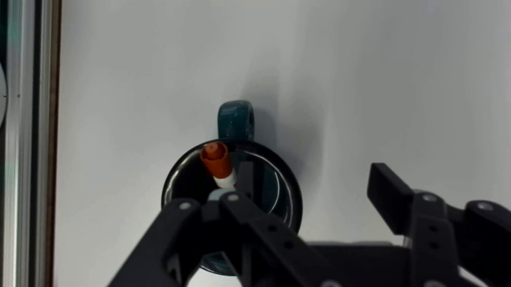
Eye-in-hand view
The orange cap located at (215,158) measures 0.7 in across.
